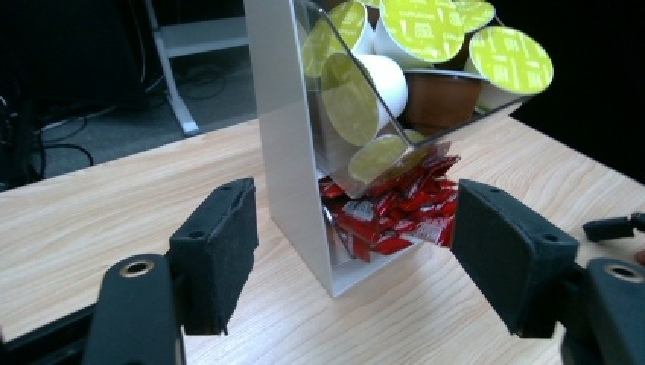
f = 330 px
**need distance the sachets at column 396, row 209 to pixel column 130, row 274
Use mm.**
225 mm

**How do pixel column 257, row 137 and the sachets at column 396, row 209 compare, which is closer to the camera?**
The sachets at column 396, row 209

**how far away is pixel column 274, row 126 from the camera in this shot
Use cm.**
27.3 cm

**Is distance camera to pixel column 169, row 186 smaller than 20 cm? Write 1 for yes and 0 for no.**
0

